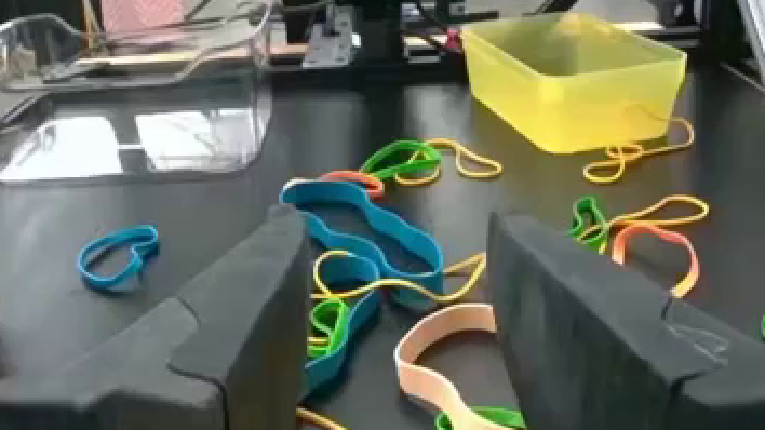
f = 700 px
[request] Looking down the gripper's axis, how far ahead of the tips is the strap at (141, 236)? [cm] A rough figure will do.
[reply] ~32 cm
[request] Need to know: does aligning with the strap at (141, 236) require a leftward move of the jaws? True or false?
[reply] true
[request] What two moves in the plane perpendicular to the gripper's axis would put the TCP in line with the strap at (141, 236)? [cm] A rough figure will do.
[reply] 14 cm left, then 18 cm down
